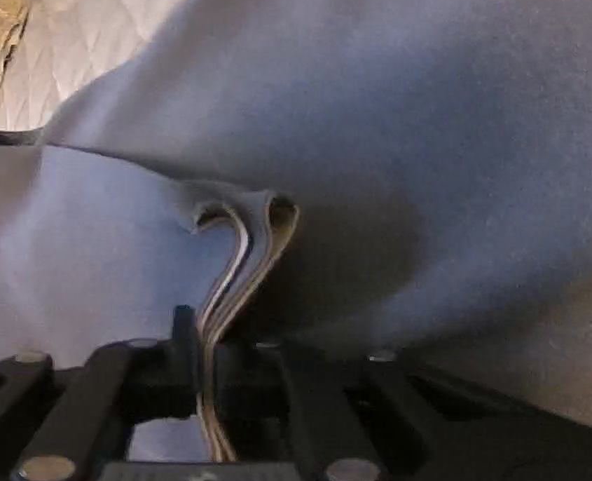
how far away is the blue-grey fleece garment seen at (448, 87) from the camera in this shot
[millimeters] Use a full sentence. The blue-grey fleece garment seen at (448, 87) appears at a camera distance of 120mm.
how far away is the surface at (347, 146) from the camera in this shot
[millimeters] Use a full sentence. The surface at (347, 146) appears at a camera distance of 139mm.
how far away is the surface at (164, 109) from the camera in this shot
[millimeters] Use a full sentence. The surface at (164, 109) appears at a camera distance of 179mm.
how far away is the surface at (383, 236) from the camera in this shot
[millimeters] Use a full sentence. The surface at (383, 236) appears at a camera distance of 130mm.
